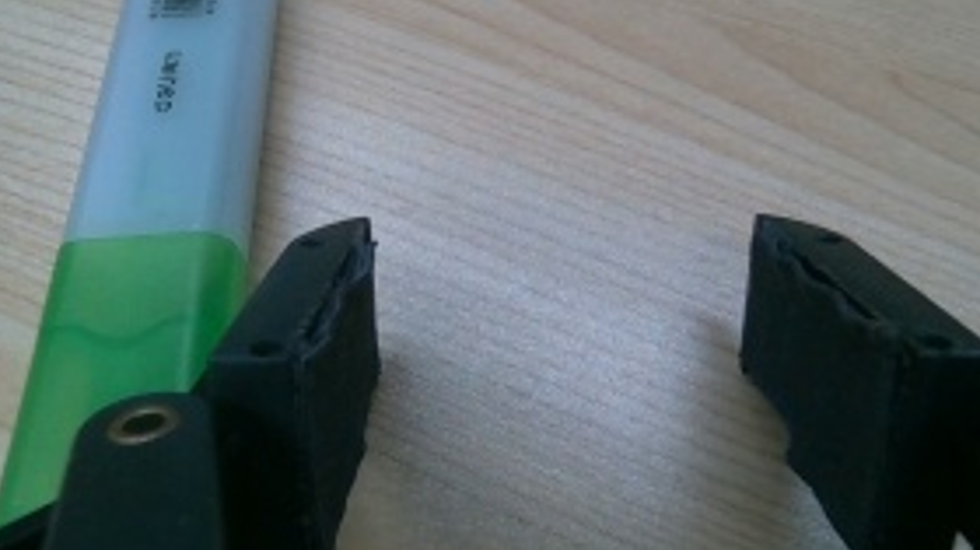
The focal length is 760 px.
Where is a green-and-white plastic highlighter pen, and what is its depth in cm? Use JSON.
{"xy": [155, 253], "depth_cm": 10.3}
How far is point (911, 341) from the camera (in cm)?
6.5
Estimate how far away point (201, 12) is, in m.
0.127
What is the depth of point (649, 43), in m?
0.143
